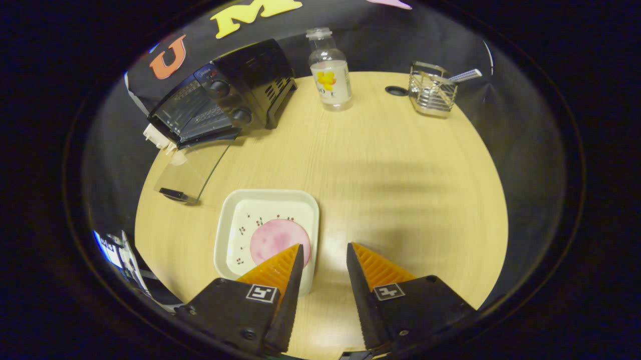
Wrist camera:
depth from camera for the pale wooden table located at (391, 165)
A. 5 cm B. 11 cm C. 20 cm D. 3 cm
C
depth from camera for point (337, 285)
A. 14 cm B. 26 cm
A
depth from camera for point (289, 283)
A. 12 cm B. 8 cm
B
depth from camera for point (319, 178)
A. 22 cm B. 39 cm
A
